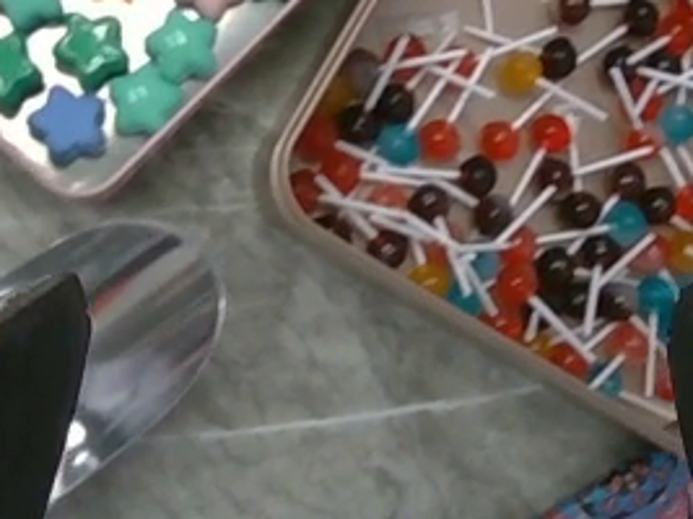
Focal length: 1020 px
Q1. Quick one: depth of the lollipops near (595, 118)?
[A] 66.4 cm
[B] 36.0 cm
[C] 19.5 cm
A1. [B] 36.0 cm

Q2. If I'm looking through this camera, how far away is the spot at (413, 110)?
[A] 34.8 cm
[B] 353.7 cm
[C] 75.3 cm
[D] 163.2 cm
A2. [A] 34.8 cm

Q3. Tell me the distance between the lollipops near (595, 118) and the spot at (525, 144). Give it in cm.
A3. 2.8 cm

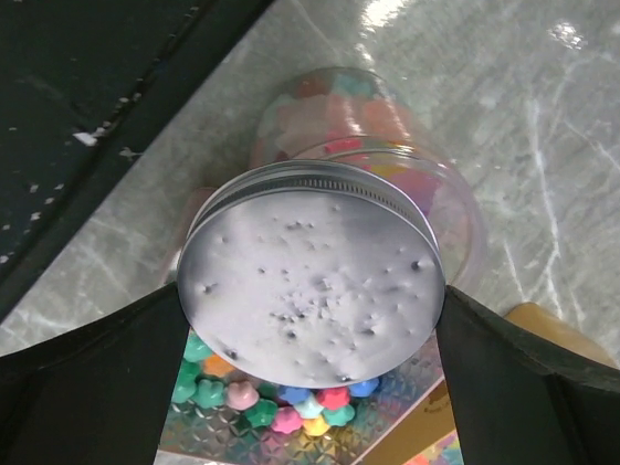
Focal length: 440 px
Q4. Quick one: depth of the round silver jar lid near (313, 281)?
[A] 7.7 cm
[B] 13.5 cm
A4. [B] 13.5 cm

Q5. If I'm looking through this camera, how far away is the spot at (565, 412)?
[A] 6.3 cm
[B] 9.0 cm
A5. [A] 6.3 cm

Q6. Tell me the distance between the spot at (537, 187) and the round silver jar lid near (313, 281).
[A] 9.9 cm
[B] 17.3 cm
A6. [B] 17.3 cm

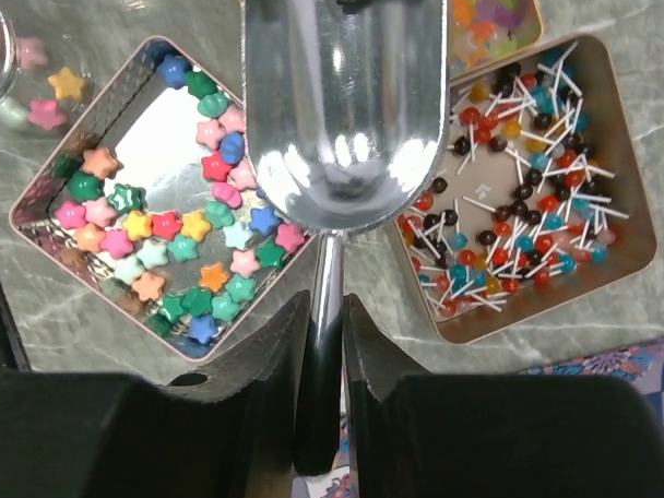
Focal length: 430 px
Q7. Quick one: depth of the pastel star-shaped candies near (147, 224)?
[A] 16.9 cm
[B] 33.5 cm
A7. [B] 33.5 cm

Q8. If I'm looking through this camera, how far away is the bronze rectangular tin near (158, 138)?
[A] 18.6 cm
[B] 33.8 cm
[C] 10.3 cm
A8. [B] 33.8 cm

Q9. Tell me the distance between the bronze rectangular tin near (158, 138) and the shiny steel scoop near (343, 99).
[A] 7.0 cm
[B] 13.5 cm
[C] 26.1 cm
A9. [C] 26.1 cm

